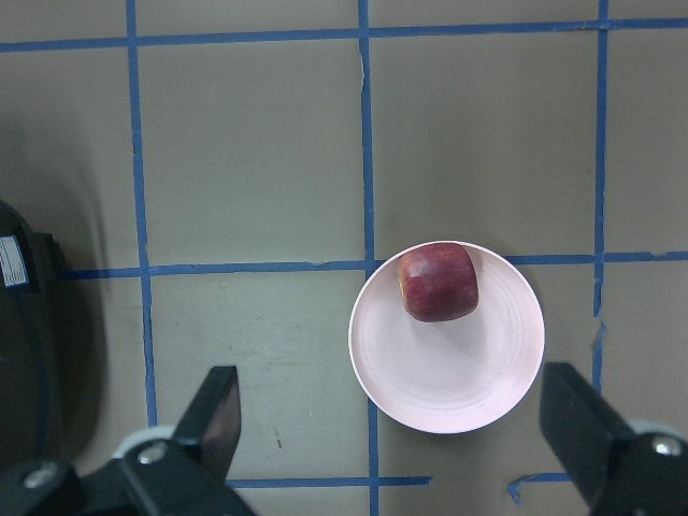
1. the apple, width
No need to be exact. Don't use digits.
Seven centimetres
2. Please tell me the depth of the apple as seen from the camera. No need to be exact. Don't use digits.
Forty-five centimetres
